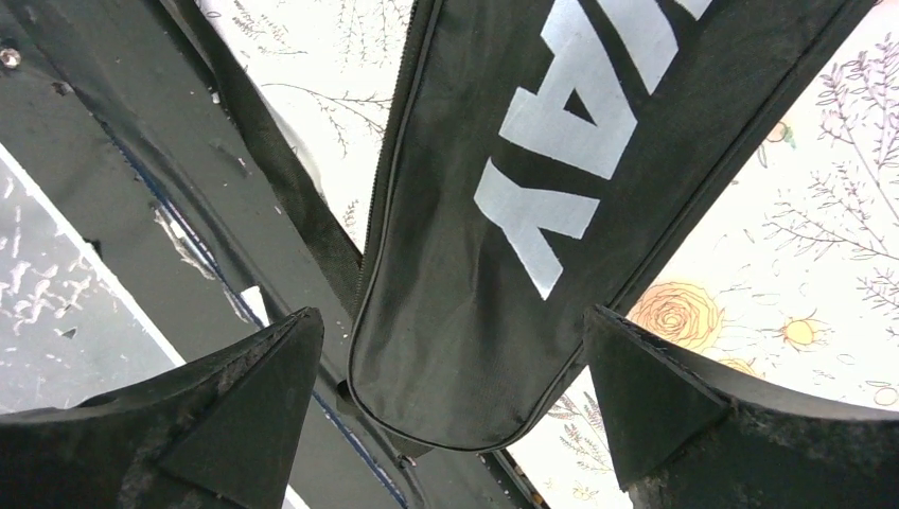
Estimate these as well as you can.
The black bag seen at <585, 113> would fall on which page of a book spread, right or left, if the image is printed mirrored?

left

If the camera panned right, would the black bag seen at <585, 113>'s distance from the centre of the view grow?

no

